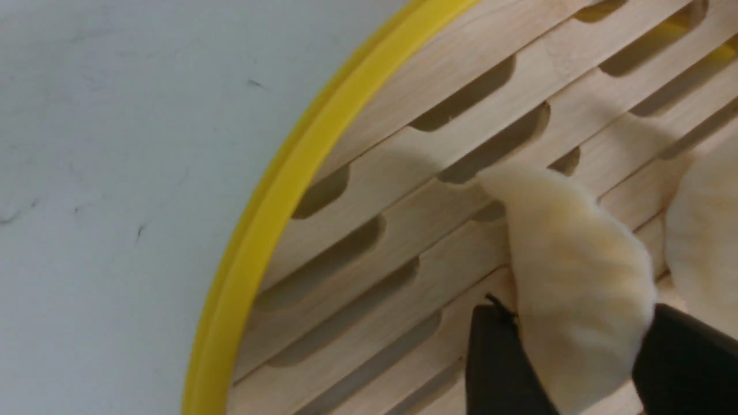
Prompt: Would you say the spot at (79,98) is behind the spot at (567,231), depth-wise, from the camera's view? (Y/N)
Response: Y.

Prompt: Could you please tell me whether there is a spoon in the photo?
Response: No, there isn't.

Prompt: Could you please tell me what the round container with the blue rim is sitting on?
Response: The container's rim is actually yellow, and it is sitting on a light grey surface with some dark marks.

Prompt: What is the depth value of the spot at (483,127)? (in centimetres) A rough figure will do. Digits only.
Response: 14

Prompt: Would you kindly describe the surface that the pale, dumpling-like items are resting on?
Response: They are on a round, light-coloured slatted base, like the inside of a steamer.

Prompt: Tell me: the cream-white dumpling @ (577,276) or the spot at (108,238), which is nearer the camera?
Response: cream-white dumpling @ (577,276)

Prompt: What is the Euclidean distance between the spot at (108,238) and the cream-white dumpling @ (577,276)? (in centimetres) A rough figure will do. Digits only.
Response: 12

